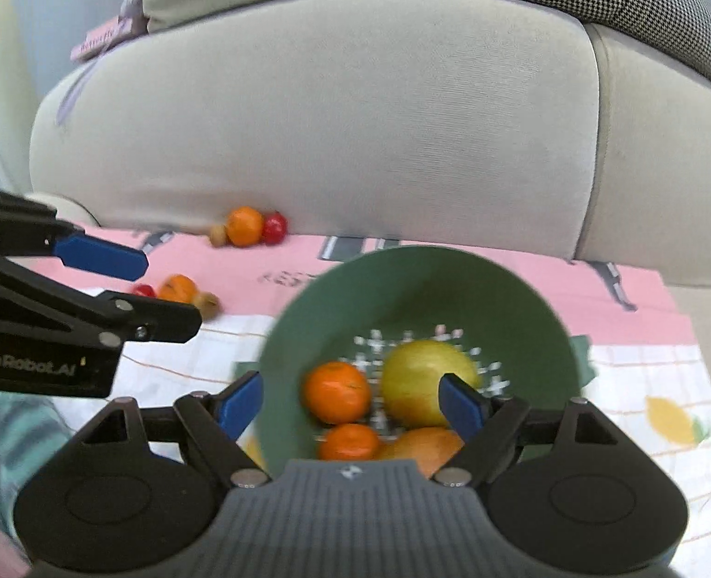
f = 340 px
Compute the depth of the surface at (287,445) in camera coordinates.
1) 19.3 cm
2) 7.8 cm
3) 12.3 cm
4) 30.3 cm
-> 1
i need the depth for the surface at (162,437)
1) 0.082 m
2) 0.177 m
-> 1
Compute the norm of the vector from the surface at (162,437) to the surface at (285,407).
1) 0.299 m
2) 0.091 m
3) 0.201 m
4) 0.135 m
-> 4
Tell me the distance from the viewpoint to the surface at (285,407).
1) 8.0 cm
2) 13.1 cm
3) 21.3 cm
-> 3
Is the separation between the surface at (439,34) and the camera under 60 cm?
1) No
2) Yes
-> 2
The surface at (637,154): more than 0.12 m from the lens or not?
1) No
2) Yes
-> 2
